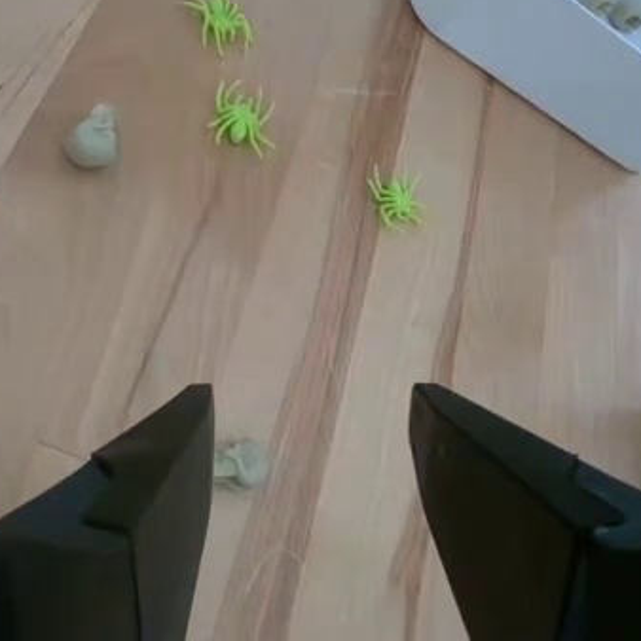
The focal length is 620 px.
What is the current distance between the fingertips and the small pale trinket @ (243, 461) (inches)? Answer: 4.1
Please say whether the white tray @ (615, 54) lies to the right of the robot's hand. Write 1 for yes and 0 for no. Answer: 1
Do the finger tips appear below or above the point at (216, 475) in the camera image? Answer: above
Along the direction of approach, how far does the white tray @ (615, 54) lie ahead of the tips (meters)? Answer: 0.216
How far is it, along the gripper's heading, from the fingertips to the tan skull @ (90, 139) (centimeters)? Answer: 11.9
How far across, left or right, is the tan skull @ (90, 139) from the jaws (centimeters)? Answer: left by 6.6
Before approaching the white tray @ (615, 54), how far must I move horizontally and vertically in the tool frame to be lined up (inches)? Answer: right by 6.3 / up by 2.5
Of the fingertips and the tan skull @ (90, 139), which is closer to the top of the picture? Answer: the tan skull @ (90, 139)
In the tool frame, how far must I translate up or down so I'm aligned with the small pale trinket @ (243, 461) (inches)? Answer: down by 2.6
